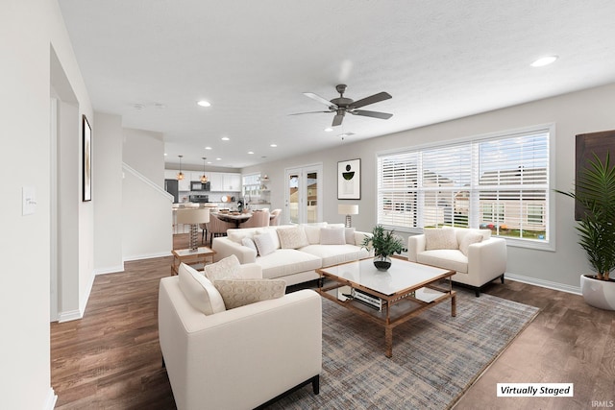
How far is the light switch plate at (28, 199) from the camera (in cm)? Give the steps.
Edges: (29, 186), (29, 215)
True size ≈ 13.6 cm
Size in pixels = 215 - 186 = 29 px
Focal length ≈ 260 px
Distance = focal length · true size / size in pixels = 260 · 13.6 / 29 = 121.9 cm
